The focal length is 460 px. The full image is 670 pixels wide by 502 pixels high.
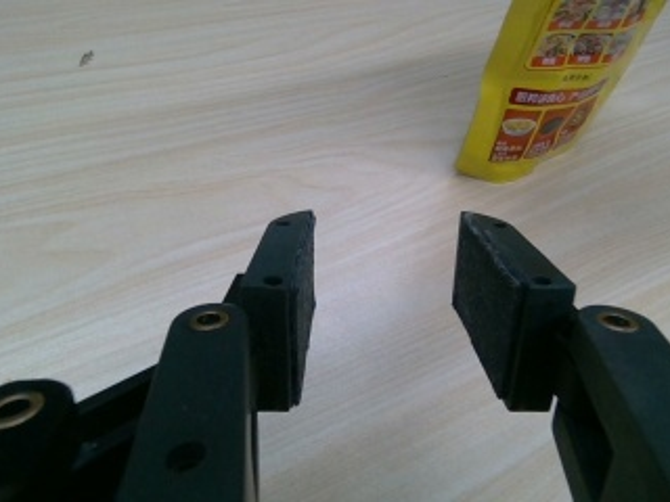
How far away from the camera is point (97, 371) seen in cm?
15.2

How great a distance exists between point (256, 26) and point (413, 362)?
244 mm

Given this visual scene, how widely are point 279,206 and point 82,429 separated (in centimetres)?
14.6

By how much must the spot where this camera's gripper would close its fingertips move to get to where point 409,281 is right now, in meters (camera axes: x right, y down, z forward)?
(0.015, 0.010, 0.071)

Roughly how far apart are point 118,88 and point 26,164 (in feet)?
0.21

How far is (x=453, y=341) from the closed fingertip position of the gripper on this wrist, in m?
0.07

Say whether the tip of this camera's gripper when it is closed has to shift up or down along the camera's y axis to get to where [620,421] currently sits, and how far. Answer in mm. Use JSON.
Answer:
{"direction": "down", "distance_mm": 19}

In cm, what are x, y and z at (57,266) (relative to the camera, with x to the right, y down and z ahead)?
(-10.5, 0.6, 17.6)

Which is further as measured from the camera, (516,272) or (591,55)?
(591,55)

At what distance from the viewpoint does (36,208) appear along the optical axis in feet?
0.63

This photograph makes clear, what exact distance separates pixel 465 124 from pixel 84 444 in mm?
234

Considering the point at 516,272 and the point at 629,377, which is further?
the point at 516,272

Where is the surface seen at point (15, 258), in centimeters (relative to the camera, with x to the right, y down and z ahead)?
(-12.1, 0.3, 17.7)

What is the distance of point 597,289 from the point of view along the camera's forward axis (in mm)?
185

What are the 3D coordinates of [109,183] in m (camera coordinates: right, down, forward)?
(-0.099, -0.030, 0.204)

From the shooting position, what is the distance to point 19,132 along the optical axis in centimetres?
21.9

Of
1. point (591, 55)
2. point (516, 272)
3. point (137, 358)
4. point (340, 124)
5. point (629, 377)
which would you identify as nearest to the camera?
point (629, 377)

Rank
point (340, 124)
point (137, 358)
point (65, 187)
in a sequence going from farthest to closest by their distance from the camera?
point (340, 124) → point (65, 187) → point (137, 358)

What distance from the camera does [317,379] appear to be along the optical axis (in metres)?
0.15

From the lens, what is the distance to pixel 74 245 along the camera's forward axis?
0.598 feet

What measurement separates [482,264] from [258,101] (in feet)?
0.62

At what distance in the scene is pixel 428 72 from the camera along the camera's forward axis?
0.28 meters

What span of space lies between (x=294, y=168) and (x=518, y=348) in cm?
15.7

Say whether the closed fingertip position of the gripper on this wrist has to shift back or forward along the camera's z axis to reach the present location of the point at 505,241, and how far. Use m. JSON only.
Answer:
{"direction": "back", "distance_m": 0.018}

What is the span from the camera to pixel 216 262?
0.18 meters

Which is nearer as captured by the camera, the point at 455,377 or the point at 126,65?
the point at 455,377

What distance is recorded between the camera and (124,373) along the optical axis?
15.2 centimetres
